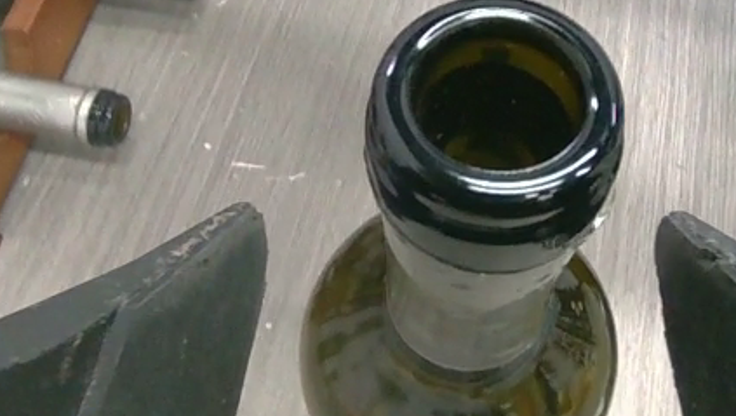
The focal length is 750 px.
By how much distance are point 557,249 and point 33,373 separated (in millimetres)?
57

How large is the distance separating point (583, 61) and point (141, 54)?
0.386 metres

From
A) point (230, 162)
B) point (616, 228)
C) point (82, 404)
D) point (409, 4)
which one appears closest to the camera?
point (82, 404)

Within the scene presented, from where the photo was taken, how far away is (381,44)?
0.427 metres

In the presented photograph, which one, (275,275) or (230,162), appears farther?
(230,162)

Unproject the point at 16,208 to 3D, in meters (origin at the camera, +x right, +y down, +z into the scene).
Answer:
(-0.173, -0.001, 0.401)

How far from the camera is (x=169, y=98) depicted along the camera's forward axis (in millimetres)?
422

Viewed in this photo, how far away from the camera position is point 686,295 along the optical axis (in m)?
0.122

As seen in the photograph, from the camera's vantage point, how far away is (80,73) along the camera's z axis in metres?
0.431

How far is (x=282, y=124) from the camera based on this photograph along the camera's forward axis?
1.347 feet

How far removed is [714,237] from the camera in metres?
0.118

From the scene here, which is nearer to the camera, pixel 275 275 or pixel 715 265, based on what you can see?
pixel 715 265

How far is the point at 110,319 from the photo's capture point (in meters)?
0.096

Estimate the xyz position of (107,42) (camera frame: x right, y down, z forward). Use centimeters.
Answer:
(-14.6, -9.4, 43.9)

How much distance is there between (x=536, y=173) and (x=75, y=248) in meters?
0.348

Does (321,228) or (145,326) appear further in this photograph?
(321,228)

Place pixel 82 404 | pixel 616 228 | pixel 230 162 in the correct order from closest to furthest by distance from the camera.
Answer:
pixel 82 404 < pixel 616 228 < pixel 230 162

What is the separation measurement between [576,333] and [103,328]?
0.339 feet

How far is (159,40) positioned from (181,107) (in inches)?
1.88

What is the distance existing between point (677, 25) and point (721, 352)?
0.365m

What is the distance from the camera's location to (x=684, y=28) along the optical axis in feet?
1.374

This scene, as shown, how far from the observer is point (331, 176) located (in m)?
0.396

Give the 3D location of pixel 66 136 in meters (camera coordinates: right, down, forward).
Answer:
(-0.142, -0.035, 0.379)
